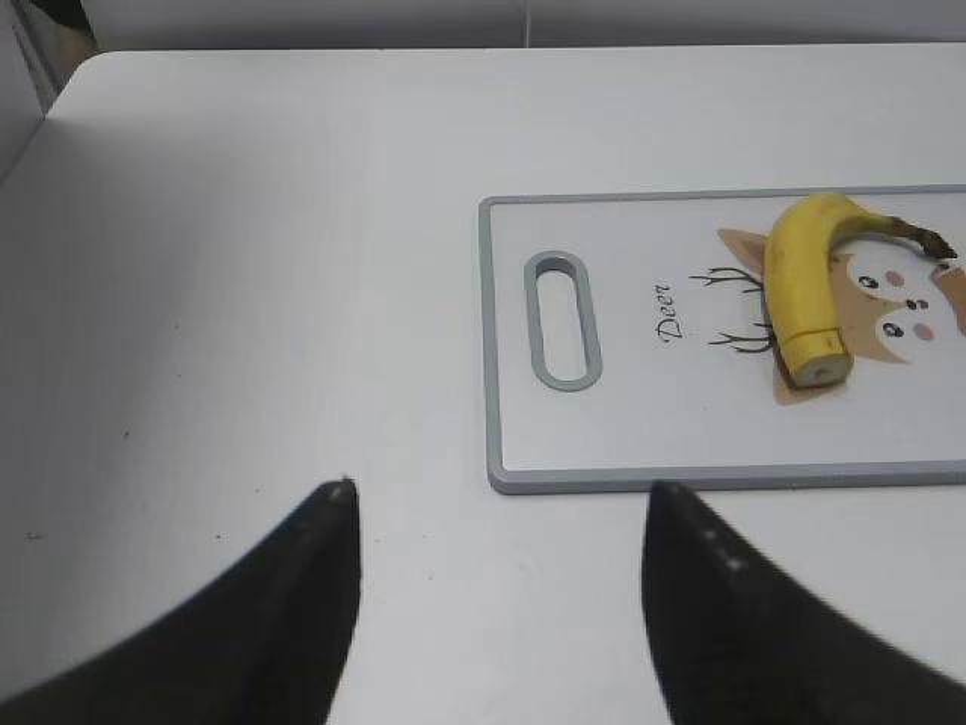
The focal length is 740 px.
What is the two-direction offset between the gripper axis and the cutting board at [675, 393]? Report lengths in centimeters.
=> 10.2 to the right, 10.3 down
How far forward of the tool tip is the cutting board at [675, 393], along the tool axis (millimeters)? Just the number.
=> 281
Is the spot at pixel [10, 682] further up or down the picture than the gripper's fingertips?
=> down
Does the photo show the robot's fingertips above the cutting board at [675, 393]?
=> no
